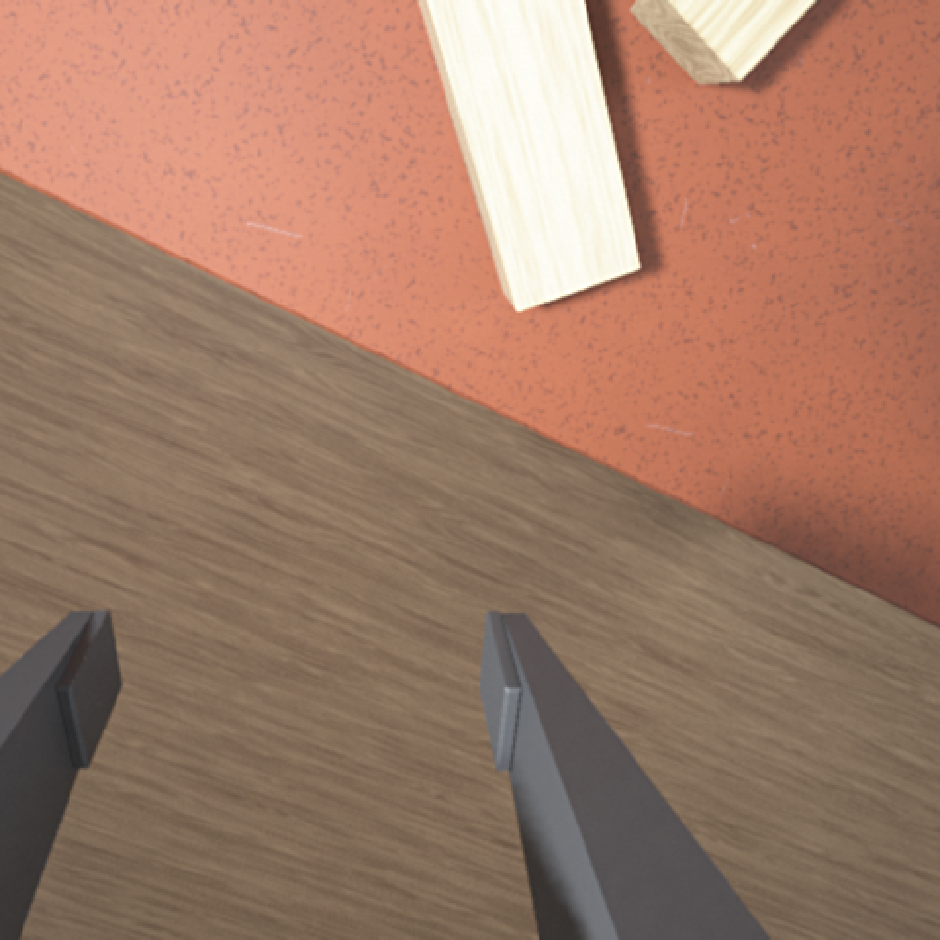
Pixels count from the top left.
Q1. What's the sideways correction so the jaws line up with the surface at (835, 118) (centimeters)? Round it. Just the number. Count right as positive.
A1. +17

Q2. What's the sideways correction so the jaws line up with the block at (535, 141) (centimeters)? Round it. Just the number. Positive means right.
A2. +6

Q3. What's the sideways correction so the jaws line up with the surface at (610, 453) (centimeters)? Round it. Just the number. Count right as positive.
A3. +11

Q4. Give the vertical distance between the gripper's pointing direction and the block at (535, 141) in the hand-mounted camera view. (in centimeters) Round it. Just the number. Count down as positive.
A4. -7

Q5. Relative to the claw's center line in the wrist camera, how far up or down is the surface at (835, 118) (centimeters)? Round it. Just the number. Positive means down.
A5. -8

